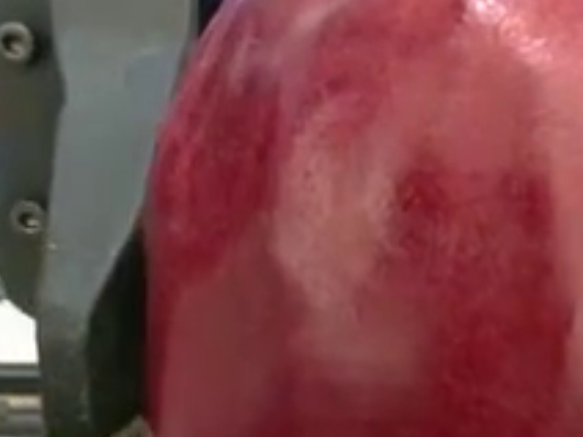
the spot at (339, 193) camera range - 0.061 m
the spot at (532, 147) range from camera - 0.059 m
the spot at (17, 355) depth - 0.765 m
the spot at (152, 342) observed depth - 0.071 m
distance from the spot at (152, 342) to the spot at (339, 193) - 0.021 m
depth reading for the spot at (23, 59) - 0.126 m
